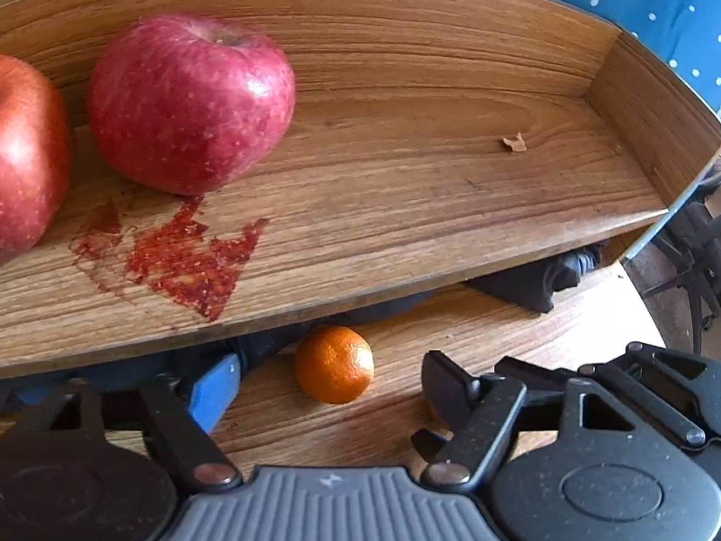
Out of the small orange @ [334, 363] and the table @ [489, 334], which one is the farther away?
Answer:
The table.
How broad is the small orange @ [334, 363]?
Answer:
It's about 3.3 cm across.
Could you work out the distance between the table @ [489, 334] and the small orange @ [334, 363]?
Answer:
approx 9.5 cm
